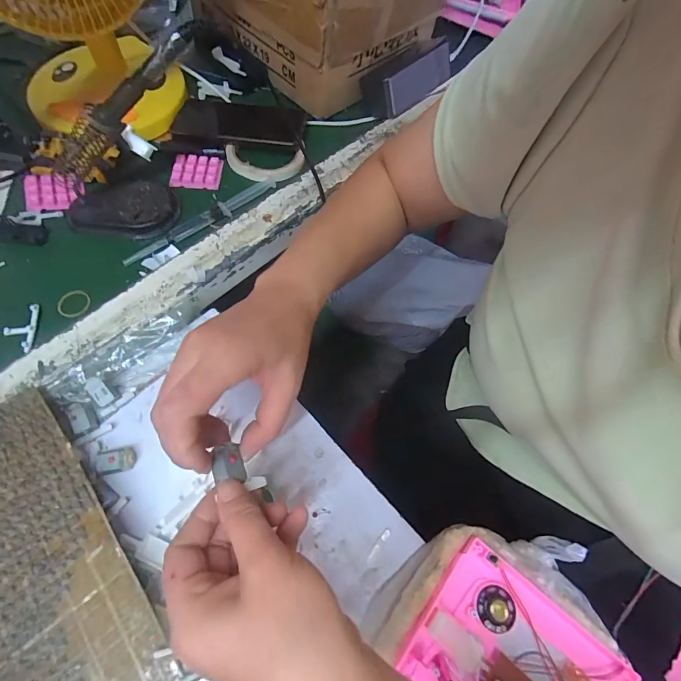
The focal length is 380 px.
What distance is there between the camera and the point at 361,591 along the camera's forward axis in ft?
1.02

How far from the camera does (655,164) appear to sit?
177 mm

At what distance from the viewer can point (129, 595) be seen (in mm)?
262

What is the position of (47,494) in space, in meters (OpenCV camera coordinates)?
(-0.223, 0.116, 0.279)

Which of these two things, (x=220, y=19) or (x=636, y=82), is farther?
(x=220, y=19)

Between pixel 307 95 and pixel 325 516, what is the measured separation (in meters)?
0.51

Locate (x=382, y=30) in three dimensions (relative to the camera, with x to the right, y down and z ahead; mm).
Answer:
(50, -388, 464)

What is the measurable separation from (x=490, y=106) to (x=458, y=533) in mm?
303

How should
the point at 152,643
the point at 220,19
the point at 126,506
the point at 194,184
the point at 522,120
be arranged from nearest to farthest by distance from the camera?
1. the point at 522,120
2. the point at 152,643
3. the point at 126,506
4. the point at 194,184
5. the point at 220,19

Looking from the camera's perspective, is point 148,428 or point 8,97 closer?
point 148,428

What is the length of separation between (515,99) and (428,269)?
23.00 inches

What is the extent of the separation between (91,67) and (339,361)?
31.29 inches

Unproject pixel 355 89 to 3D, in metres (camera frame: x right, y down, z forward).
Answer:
(0.019, -0.348, 0.513)

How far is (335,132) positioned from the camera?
52.6 cm

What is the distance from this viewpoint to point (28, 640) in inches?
9.62

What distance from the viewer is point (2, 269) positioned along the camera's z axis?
1.249 feet

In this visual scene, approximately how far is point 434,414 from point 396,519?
0.14m

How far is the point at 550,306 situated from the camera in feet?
0.78

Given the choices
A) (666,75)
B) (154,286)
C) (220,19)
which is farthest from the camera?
(220,19)

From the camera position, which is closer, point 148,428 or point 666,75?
point 666,75

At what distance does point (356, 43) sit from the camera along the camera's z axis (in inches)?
17.58

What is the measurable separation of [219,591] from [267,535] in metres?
0.03

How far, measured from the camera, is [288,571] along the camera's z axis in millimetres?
187
